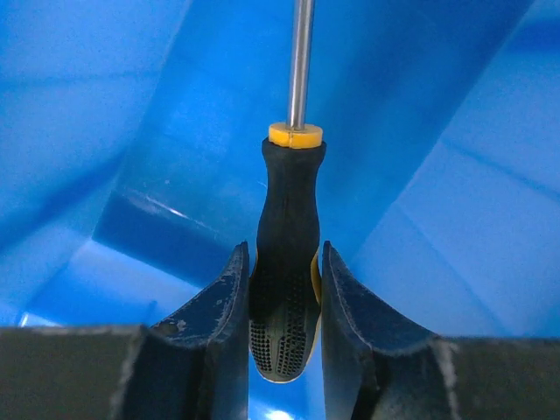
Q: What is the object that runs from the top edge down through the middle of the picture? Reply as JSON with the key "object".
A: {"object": "screwdriver"}
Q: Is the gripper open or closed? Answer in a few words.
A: Closed around an object
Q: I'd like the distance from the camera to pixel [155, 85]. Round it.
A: 16 centimeters
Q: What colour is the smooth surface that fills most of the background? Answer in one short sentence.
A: The background surface is blue.
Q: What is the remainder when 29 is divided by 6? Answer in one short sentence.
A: The remainder is 5.
